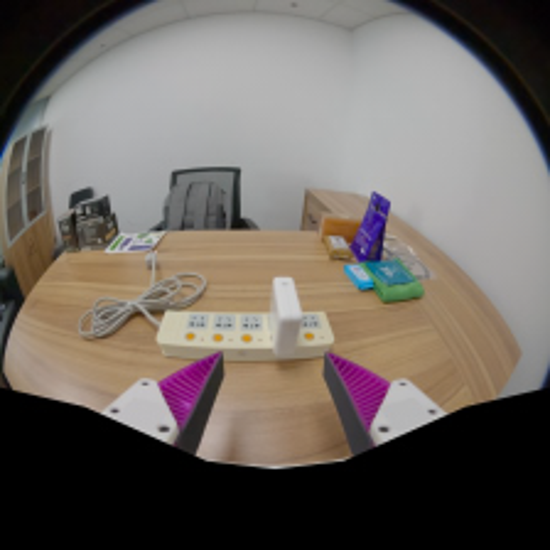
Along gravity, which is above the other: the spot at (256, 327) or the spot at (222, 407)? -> The spot at (256, 327) is higher.
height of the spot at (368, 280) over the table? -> Its height is 21 millimeters.
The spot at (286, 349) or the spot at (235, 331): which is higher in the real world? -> It's the spot at (286, 349).
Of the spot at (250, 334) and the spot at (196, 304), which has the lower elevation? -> The spot at (196, 304) is lower.
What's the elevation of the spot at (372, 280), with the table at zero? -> It's 22 millimeters up.
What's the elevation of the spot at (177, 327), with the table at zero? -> Its height is 34 millimeters.
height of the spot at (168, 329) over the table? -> It's 35 millimeters up.
